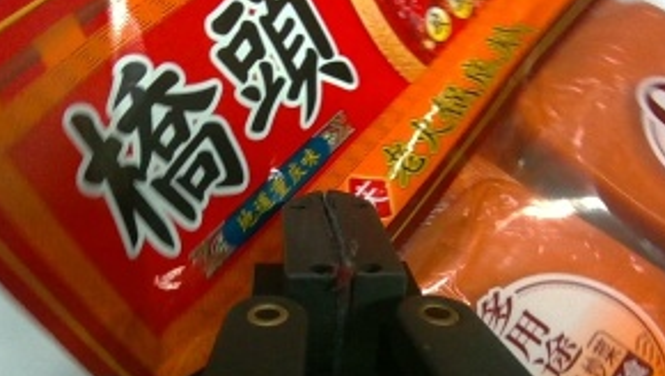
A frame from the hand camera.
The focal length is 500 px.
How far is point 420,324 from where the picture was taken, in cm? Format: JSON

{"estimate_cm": 7.3}

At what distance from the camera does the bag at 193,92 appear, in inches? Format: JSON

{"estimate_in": 4.7}

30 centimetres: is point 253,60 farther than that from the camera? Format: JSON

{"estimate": false}

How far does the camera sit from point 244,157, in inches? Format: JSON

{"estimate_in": 4.7}

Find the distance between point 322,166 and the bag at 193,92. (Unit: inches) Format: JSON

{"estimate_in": 1.4}

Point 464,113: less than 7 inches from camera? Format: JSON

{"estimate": true}

